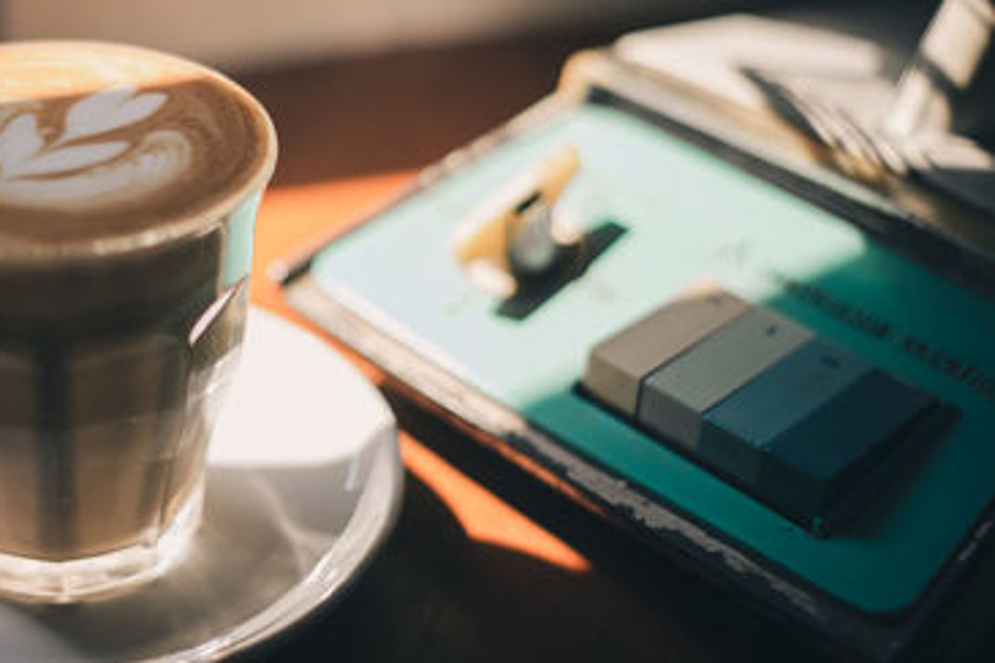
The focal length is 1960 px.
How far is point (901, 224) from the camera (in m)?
0.47
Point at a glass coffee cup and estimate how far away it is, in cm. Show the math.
Location: (53, 297)
Edge pixels: (36, 42), (63, 601)
Span in pixels = √((63 − 36)² + (601 − 42)²) = 560 px
Real span ≈ 10.8 cm
Distance = focal length × real span ÷ span in pixels = 1960 × 10.8 ÷ 560 = 37.8 cm
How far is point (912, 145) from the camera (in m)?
0.49
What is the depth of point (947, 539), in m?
0.39
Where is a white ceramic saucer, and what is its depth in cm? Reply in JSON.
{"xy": [150, 634], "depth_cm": 38.6}
